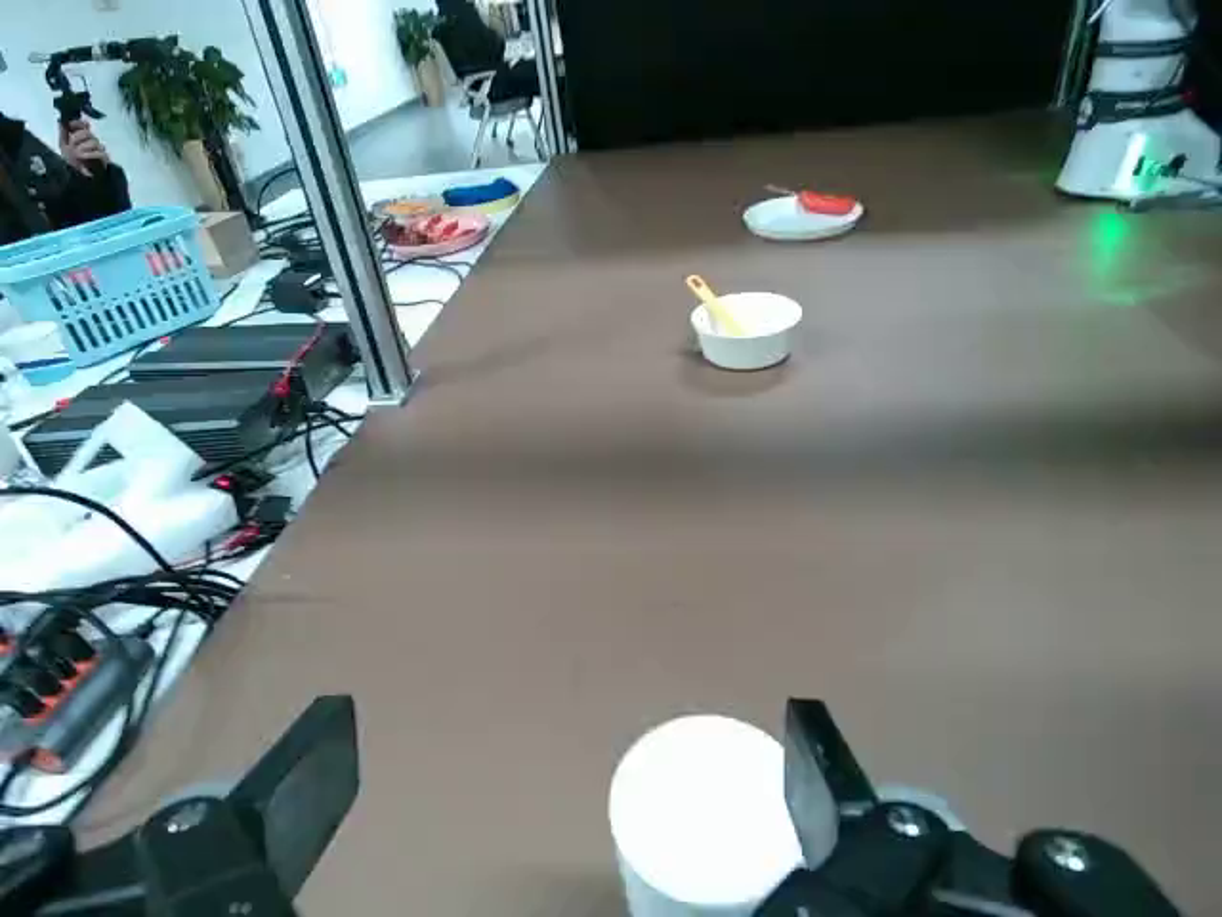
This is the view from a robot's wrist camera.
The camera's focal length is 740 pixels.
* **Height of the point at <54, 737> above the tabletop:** 0.019 meters
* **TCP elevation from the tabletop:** 0.262 meters
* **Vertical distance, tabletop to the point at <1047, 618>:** 0.000 meters
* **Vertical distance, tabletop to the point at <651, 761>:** 0.178 meters
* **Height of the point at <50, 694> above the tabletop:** 0.030 meters
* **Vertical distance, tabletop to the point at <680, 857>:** 0.179 meters
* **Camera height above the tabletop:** 0.391 meters
